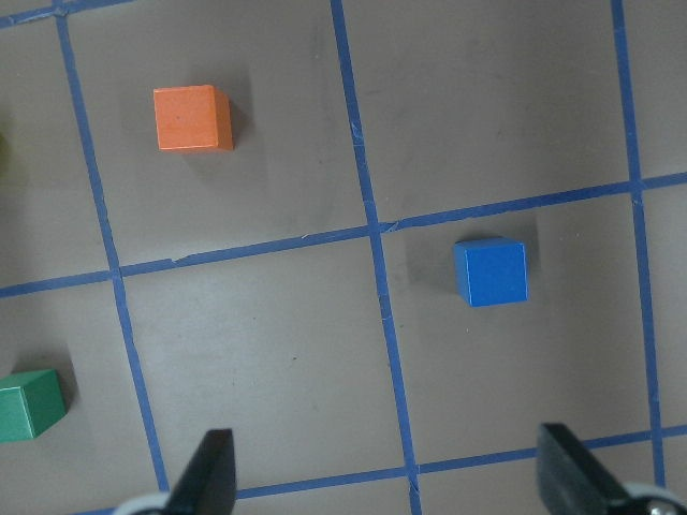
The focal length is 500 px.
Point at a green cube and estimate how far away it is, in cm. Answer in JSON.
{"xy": [32, 405], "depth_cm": 44.4}
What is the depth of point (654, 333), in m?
0.46
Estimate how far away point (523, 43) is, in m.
0.43
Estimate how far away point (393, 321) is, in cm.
46.6
